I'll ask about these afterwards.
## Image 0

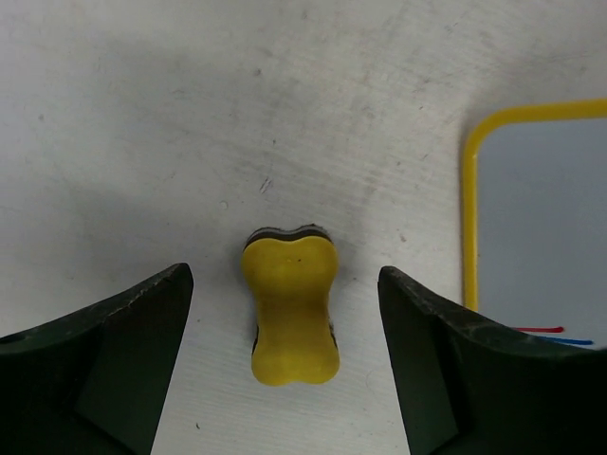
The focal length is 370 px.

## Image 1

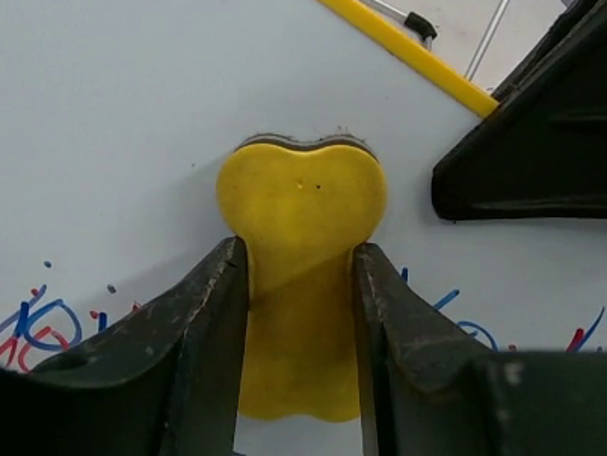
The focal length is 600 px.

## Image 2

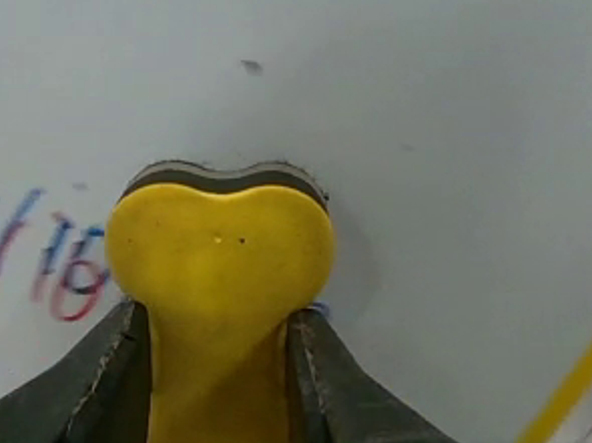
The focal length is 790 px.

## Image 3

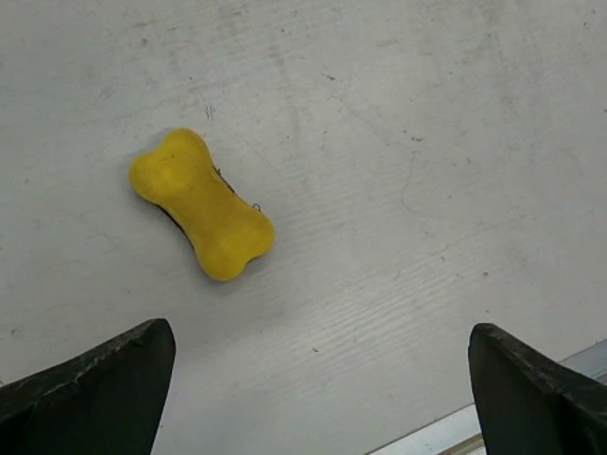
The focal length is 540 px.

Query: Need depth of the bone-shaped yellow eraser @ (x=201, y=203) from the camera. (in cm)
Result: 26.2
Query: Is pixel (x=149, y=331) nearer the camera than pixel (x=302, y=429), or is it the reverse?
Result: pixel (x=149, y=331)
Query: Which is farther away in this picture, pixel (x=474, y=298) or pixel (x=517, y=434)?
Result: pixel (x=474, y=298)
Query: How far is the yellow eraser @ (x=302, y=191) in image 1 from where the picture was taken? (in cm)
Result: 13.7
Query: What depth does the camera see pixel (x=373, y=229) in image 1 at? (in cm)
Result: 14.0
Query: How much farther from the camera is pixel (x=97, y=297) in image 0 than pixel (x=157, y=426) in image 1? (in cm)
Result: 9.9
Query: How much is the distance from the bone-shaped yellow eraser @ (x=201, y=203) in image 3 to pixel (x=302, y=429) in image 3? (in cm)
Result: 13.2
